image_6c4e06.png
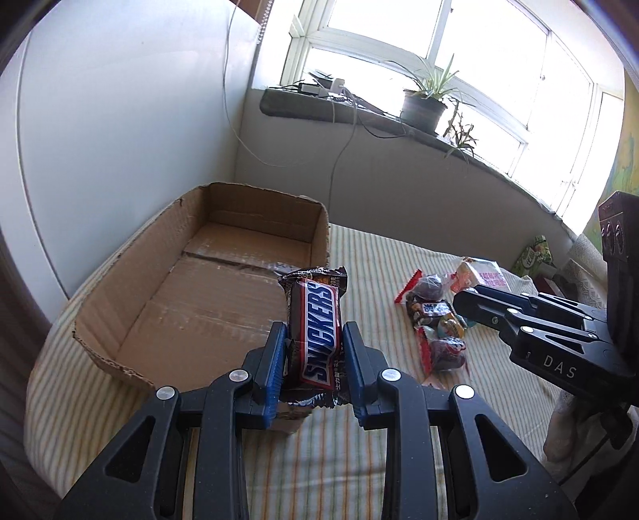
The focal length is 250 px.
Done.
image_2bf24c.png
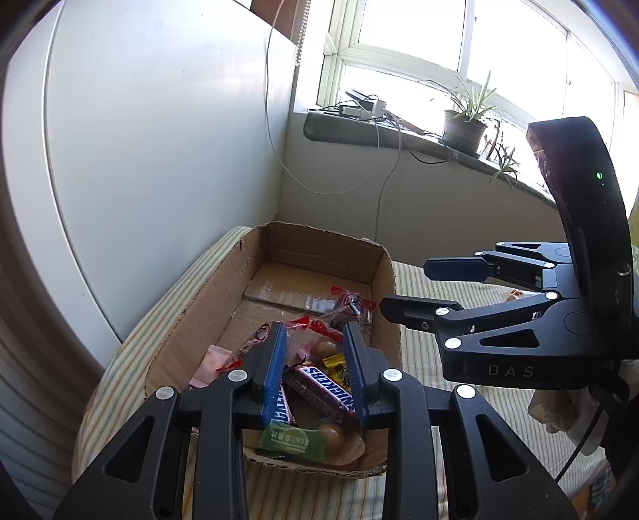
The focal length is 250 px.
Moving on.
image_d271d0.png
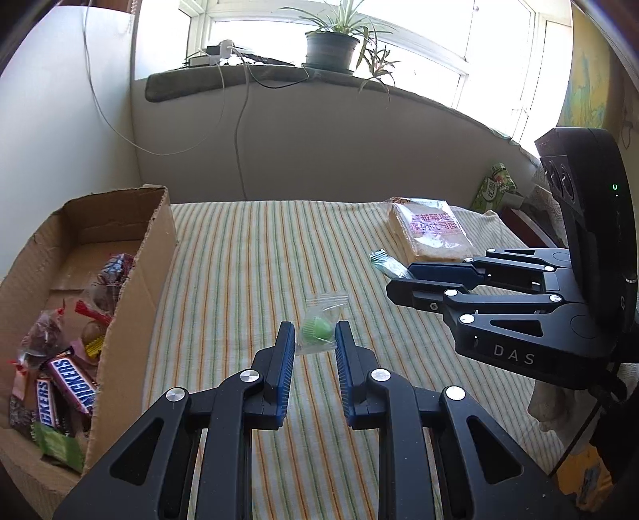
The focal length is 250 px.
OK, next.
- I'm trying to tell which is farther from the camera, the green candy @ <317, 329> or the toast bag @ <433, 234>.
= toast bag
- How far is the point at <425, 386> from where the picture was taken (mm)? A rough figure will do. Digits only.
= 161
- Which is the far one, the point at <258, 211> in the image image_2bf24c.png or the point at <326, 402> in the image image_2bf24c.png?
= point at <258, 211> in the image image_2bf24c.png
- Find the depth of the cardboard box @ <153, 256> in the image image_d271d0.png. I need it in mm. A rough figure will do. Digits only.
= 163
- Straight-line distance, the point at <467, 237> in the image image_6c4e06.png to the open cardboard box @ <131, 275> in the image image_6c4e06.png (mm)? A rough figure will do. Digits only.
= 950
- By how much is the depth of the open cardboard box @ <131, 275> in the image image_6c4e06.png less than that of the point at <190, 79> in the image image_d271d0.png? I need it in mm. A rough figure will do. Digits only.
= 226
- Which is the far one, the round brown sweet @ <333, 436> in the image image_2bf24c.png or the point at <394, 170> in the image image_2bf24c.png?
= point at <394, 170> in the image image_2bf24c.png
